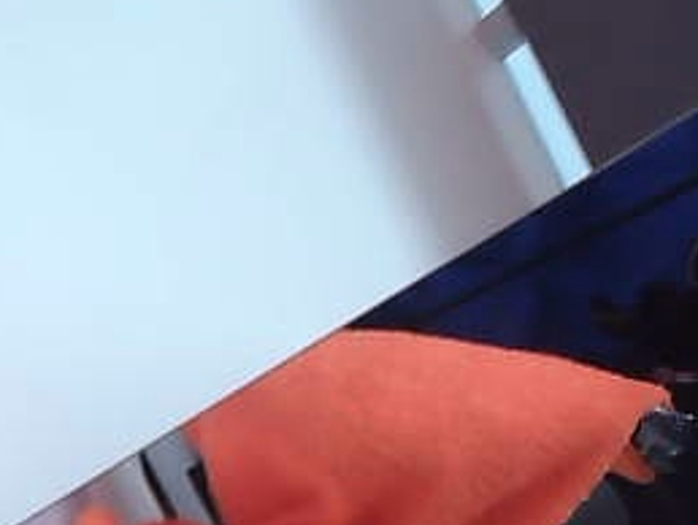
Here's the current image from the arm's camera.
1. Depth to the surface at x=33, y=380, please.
35.6 centimetres
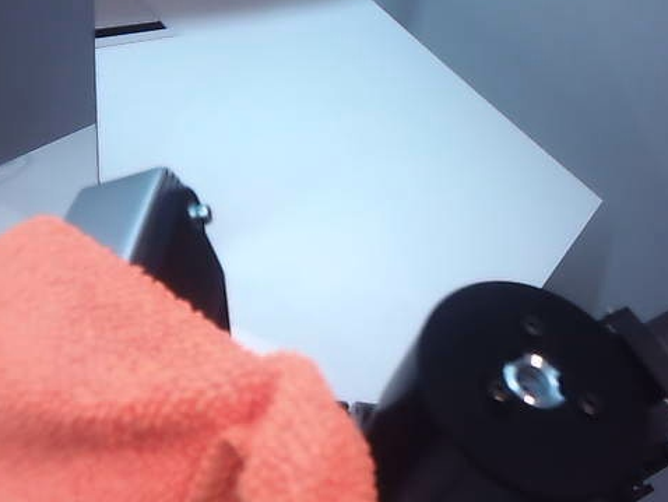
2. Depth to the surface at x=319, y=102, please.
87.8 centimetres
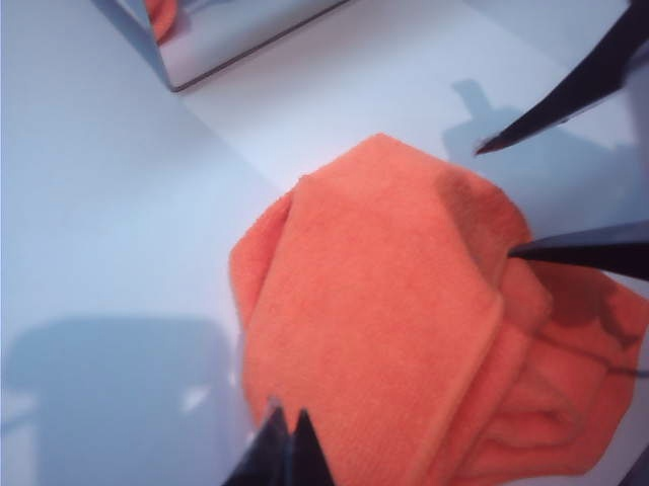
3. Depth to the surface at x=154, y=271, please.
20.6 centimetres
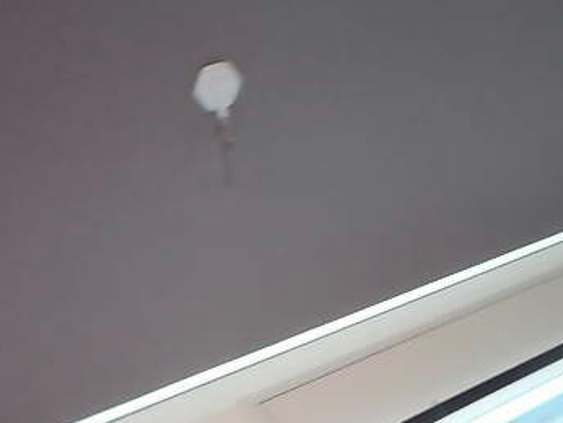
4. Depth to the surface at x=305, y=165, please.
55.4 centimetres
